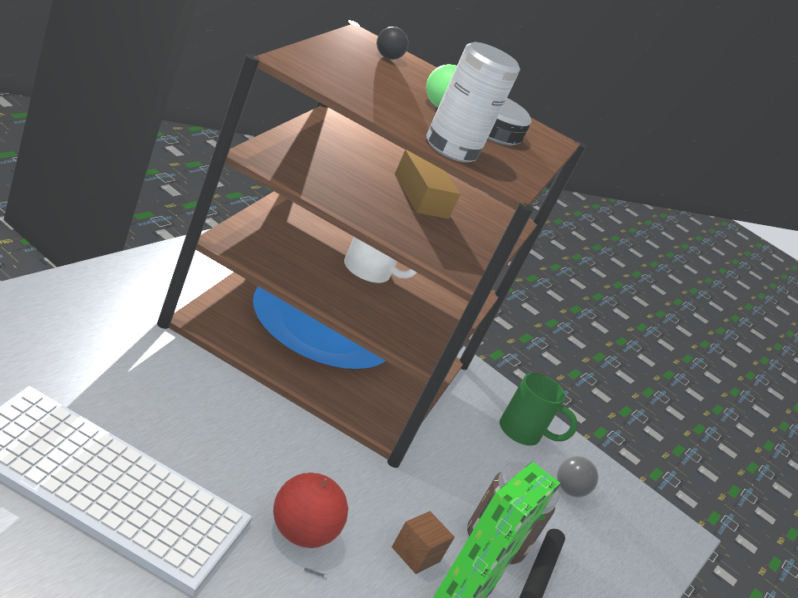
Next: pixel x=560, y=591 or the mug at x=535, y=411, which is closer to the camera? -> pixel x=560, y=591
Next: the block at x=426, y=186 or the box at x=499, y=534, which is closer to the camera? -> box
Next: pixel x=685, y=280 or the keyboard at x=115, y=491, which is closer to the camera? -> keyboard at x=115, y=491
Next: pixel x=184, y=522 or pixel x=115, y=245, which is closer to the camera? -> pixel x=184, y=522
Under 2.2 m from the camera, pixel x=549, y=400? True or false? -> True
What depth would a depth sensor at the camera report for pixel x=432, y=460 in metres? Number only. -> 1.37
